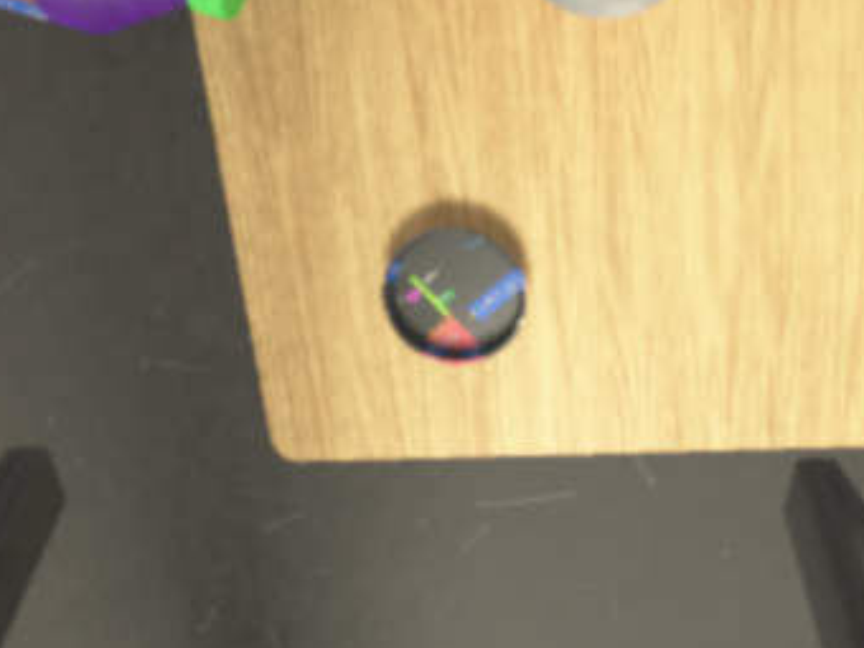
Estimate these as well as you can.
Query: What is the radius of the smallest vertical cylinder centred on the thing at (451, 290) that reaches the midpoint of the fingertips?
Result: 9.9 cm
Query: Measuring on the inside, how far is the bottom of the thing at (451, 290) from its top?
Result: 0.8 cm
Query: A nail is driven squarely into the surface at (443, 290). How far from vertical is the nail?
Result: 0°
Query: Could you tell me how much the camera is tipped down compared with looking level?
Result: 65°
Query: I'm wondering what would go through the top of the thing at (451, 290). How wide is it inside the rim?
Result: 6.0 cm
